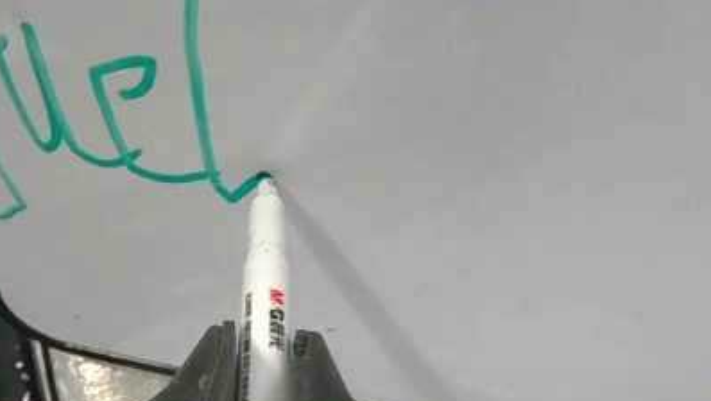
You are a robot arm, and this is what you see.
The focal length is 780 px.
What is the Euclidean distance between the surface at (174, 303) and the surface at (206, 90) (cm)? Tell me briefly.

Somewhere around 8.7 centimeters.

Need the closer of the surface at (332, 290) and the surface at (206, 90) to the camera. Answer in a sentence.

The surface at (206, 90) is nearer.

Is the surface at (561, 126) nearer than 20 centimeters to the camera or not?

Yep.

I'm checking: the surface at (63, 6) further than 23 centimeters from the camera?

Nope.

